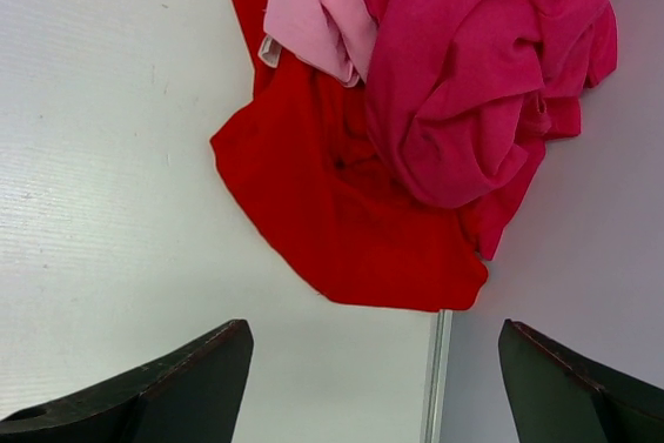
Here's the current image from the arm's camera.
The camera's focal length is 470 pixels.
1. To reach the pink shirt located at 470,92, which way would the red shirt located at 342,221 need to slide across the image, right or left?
right
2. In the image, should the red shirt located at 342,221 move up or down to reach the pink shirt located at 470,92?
up
